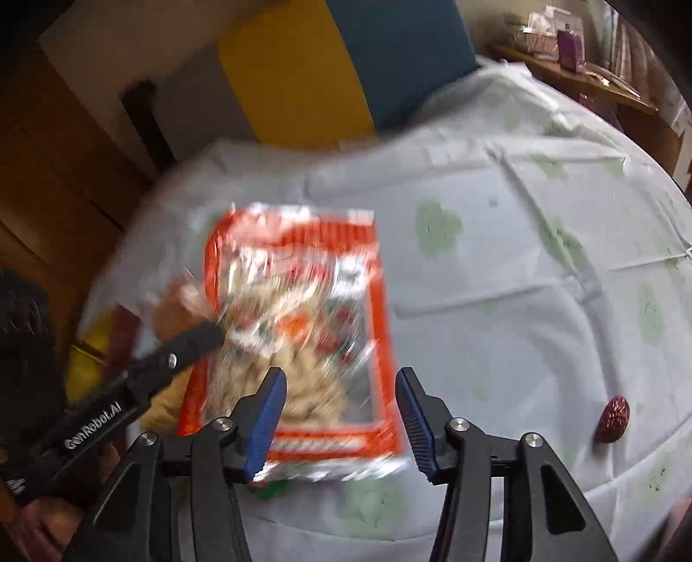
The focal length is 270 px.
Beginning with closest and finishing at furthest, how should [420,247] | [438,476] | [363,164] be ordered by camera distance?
1. [438,476]
2. [420,247]
3. [363,164]

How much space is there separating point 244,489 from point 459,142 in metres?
0.436

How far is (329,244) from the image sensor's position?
7.01 inches

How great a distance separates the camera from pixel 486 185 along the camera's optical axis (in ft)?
0.741

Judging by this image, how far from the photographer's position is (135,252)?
0.486 meters

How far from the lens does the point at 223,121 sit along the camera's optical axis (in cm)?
67.8

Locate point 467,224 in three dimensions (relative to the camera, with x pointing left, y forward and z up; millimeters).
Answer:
(-115, 214, 70)

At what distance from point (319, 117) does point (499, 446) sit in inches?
33.86

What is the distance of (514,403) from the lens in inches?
5.42

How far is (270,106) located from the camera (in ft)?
2.101

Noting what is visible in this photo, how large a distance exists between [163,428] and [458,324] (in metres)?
0.270

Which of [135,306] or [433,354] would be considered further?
[135,306]

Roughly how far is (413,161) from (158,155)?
1128 mm

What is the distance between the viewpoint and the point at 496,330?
0.541ft

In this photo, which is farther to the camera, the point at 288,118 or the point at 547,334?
the point at 288,118

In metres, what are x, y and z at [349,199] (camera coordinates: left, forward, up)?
(-0.011, 0.279, 0.113)

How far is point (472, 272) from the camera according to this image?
193mm
